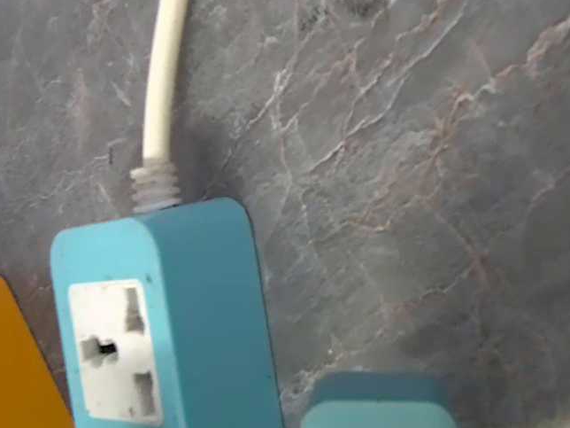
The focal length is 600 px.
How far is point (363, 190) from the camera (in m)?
0.143
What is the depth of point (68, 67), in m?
0.208
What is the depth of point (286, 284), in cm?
16.0
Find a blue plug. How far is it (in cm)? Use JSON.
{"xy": [153, 278], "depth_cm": 14.1}
